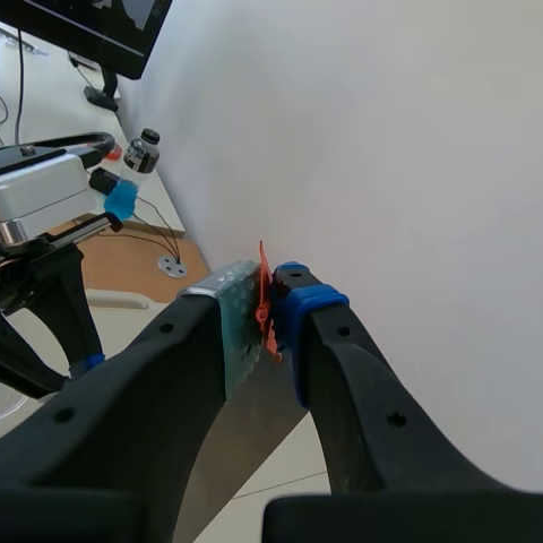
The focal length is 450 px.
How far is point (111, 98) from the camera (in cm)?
148.0
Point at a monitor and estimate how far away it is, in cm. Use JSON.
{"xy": [114, 33], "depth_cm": 121.9}
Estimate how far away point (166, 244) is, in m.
1.085
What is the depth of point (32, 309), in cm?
24.5
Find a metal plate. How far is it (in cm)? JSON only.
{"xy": [177, 270], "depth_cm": 102.9}
